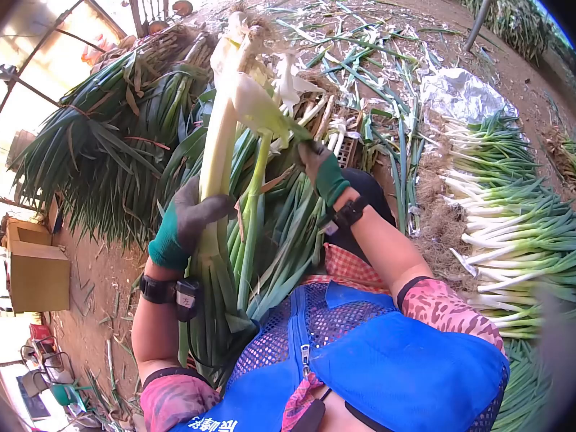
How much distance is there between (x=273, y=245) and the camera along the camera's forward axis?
534mm

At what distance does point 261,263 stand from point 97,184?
669 mm

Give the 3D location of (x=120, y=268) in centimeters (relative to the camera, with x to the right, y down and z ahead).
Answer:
(-105.9, 32.8, 107.9)

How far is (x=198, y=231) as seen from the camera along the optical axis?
0.850 ft

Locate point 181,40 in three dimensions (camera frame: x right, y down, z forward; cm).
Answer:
(-48.3, -82.2, 69.4)

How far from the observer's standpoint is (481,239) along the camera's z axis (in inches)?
20.84

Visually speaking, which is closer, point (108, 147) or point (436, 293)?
point (436, 293)

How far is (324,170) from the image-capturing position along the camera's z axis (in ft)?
1.317

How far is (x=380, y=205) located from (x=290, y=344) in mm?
420

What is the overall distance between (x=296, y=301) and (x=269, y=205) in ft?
1.034

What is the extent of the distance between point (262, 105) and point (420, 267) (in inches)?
13.76

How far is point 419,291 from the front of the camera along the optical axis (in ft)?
0.837

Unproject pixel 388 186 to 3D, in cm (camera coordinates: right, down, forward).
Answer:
(43.2, -13.1, 88.3)

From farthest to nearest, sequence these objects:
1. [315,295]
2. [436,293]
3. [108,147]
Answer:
[108,147], [315,295], [436,293]

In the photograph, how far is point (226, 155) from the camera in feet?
0.914

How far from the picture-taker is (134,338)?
0.248 meters

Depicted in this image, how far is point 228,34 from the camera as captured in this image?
0.817 ft

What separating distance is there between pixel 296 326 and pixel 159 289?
0.191 meters

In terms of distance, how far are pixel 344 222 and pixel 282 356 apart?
25.9 cm

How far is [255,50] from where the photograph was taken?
24.4 centimetres

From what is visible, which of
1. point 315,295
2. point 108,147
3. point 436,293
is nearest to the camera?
point 436,293

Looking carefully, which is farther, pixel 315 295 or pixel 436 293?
pixel 315 295
